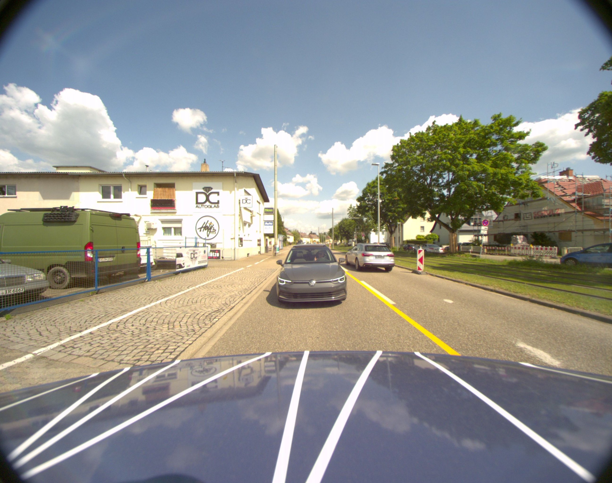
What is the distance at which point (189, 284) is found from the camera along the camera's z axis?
8.40 metres

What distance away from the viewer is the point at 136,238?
335 inches

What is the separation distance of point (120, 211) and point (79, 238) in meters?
14.4

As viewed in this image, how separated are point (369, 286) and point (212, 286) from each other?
5832 mm

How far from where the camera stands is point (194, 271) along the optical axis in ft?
37.4

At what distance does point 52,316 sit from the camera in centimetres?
475

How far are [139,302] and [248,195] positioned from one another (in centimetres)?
1655

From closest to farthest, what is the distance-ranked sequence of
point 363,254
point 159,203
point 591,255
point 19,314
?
point 19,314
point 363,254
point 591,255
point 159,203

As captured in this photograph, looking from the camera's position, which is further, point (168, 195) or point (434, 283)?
point (168, 195)

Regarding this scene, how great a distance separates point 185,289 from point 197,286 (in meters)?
0.53

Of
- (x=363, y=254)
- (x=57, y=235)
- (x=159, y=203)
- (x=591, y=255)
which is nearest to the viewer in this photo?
(x=57, y=235)

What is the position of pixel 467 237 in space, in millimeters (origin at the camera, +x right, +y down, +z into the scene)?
(30913, -1194, 41396)

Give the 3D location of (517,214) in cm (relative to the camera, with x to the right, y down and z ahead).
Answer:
(2954, -414, 3016)

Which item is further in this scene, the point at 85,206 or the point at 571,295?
the point at 85,206

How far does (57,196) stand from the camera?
18.1 m

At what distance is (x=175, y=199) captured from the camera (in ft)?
58.6

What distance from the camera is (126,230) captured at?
8.07 m

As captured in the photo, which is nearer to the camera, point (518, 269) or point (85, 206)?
point (518, 269)

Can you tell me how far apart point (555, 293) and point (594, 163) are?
9.33 m

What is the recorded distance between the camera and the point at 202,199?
1782 cm

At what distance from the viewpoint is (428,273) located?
10610mm

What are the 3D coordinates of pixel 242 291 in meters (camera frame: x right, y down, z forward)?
(-2.21, 1.62, 7.38)

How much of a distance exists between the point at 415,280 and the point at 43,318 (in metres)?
11.3
